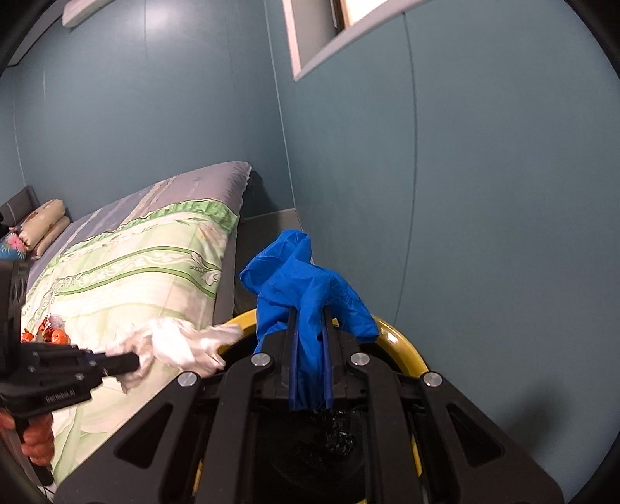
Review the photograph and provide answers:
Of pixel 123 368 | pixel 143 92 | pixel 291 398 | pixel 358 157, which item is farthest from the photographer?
pixel 143 92

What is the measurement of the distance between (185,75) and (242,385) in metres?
1.77

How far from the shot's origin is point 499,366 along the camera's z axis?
117mm

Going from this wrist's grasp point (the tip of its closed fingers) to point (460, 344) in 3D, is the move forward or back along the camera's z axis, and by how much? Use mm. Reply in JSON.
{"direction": "forward", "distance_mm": 39}

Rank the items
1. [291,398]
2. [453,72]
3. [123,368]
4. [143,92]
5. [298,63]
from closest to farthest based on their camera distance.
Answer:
[291,398]
[453,72]
[123,368]
[298,63]
[143,92]

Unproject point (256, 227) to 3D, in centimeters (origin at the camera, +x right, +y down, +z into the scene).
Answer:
(-37.5, -17.8, 165.0)

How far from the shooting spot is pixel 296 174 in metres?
1.24

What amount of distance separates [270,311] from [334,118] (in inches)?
15.48

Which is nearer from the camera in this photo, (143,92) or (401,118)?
(401,118)

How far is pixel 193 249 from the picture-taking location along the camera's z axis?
530 millimetres

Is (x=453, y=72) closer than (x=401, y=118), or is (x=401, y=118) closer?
(x=453, y=72)

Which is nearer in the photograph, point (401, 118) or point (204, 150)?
point (401, 118)

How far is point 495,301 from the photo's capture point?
0.407 feet

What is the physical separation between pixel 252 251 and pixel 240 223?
0.41 m

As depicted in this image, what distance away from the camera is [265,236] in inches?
60.50

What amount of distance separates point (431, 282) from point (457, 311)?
45 millimetres

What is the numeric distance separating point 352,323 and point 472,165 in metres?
0.13

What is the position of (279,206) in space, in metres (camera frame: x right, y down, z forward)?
(-0.226, -0.345, 1.767)

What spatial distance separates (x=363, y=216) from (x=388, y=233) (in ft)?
0.28

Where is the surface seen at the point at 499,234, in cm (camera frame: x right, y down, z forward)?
(11.8, -1.1, 11.3)

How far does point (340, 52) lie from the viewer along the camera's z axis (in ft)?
0.86

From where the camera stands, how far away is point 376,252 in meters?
0.35

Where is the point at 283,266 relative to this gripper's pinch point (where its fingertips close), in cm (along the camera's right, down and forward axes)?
(-1.6, -2.9, 0.3)

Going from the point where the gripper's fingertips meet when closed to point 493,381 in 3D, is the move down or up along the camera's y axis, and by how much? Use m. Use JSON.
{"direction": "down", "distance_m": 0.062}

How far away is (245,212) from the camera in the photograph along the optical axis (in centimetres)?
173.7

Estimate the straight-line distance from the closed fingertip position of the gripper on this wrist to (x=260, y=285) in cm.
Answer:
3.7

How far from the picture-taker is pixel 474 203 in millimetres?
131
